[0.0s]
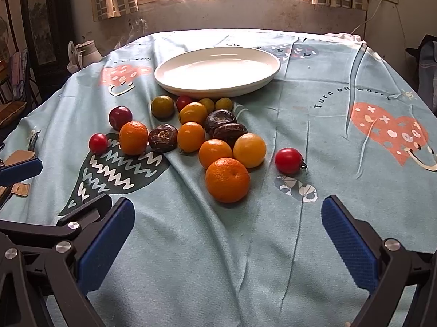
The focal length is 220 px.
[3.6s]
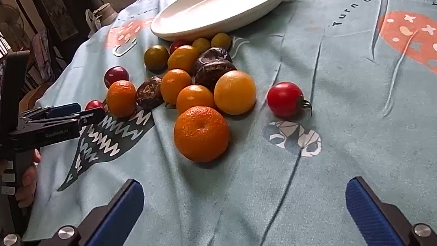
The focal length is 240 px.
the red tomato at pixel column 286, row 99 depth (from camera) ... 192 millimeters.
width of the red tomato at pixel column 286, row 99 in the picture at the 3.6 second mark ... 30 millimeters.
